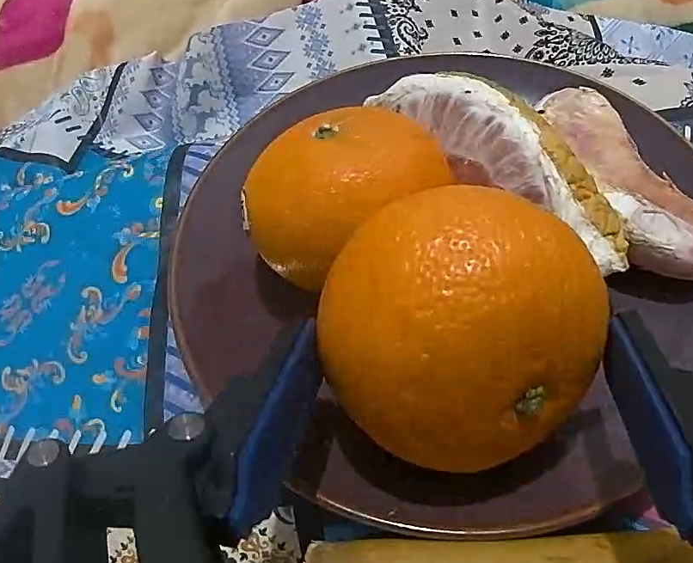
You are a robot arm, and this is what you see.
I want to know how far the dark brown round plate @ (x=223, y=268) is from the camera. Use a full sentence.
The distance from the camera to the dark brown round plate @ (x=223, y=268) is 172 mm.
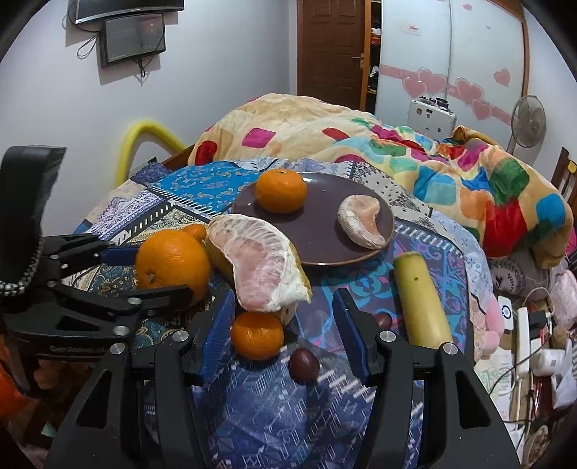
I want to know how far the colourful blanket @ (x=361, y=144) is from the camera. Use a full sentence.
The distance from the camera to the colourful blanket @ (x=361, y=144) is 506 mm.
